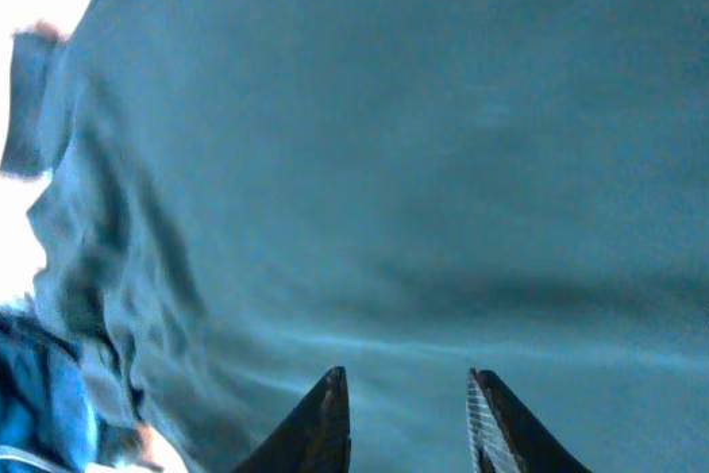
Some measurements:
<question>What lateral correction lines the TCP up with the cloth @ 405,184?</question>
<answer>0.006 metres to the left.</answer>
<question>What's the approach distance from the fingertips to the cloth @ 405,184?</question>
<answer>0.103 metres.</answer>
